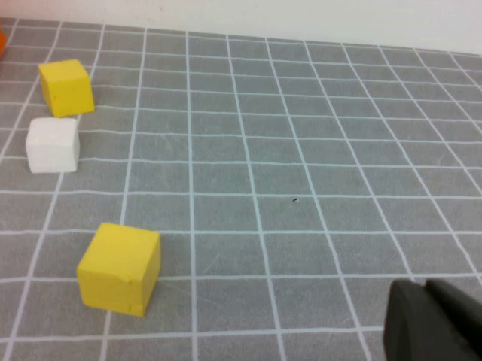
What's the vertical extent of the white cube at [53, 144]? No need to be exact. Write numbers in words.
Three centimetres

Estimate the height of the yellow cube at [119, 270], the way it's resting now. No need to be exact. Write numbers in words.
Four centimetres

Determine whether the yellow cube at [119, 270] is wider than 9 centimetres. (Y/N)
N

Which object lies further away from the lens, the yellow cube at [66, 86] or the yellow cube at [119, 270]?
The yellow cube at [66, 86]

